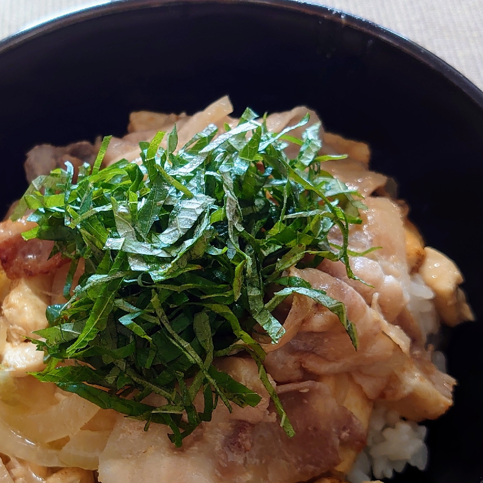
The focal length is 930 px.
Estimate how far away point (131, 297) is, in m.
0.176
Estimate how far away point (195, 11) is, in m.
0.216
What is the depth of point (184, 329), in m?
0.174
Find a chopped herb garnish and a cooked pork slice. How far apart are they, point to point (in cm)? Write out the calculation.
Chopped herb garnish: pixel (185, 267), depth ≈ 17.3 cm
Cooked pork slice: pixel (231, 467), depth ≈ 17.8 cm
Offset in the image plane ≈ 3.9 cm
Depth offset = 17.8 − 17.3 = 0.5 cm
Total distance = √(offset in the image plane² + depth offset²) = √(3.9² + 0.5²) = 3.9 cm
